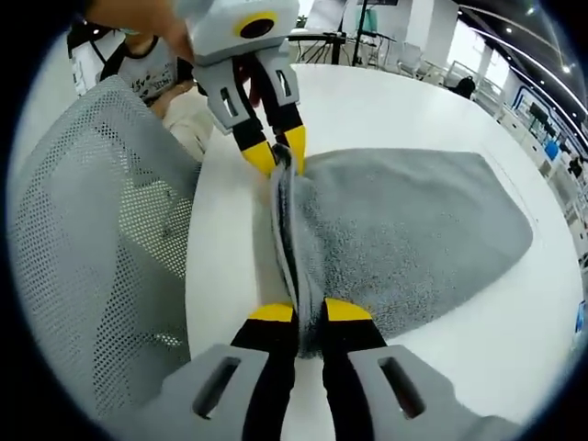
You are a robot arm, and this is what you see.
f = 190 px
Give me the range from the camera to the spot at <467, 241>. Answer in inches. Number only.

5.6

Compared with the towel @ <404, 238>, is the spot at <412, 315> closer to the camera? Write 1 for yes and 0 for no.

1

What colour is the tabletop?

White

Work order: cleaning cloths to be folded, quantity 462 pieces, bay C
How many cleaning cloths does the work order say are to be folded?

462 pieces

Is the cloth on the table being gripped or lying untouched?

The cloth is being gripped along one edge.

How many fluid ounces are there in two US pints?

There are 32 US fluid ounces in two US pints.

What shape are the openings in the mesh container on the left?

Small and roundish

